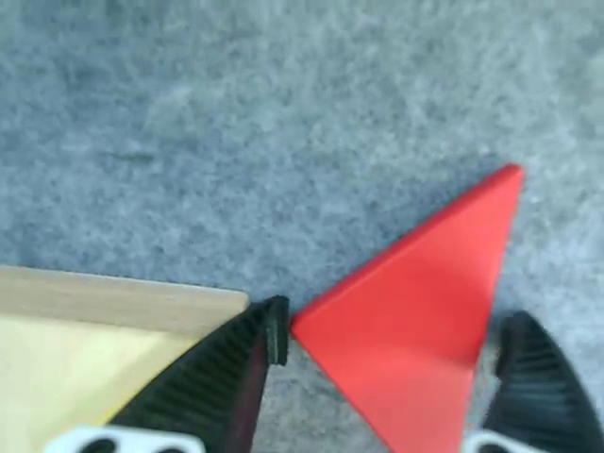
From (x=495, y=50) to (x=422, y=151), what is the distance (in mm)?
27

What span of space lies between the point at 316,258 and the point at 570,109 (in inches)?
2.77

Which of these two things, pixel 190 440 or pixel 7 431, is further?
pixel 7 431

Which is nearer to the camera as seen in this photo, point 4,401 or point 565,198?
point 565,198

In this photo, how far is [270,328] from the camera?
106 millimetres

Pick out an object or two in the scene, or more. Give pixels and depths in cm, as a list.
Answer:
- red triangle (414, 301): 10.6 cm

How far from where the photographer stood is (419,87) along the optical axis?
0.331 ft

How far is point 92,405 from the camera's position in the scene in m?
0.123

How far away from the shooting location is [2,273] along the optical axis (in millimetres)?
111

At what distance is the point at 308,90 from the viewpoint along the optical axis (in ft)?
0.336

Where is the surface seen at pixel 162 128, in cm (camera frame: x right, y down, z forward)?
(-3.7, -2.5, 10.7)

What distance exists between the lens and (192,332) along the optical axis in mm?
111

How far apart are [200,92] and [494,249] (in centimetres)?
8.0

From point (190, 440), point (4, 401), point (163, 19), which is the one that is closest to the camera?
point (190, 440)

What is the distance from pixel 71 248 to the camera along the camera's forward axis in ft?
0.381

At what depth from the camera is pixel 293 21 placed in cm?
9.9

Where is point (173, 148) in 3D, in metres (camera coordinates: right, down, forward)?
(-0.035, -0.020, 0.108)
